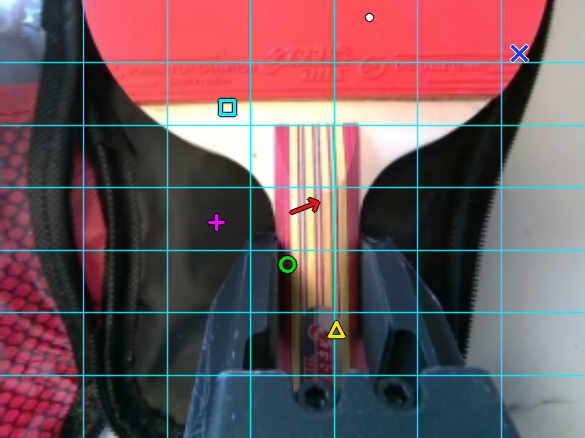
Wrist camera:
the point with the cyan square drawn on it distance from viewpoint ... 4.3 in
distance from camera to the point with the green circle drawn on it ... 4.1 in
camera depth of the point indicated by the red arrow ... 4.1 in
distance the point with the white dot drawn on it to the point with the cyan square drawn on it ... 1.9 in
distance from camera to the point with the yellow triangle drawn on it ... 4.1 in
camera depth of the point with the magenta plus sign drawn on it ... 5.0 in
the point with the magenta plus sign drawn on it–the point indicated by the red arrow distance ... 1.6 in
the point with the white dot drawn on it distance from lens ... 4.0 in
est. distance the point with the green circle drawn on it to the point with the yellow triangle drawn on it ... 0.9 in
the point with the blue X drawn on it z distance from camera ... 4.1 in
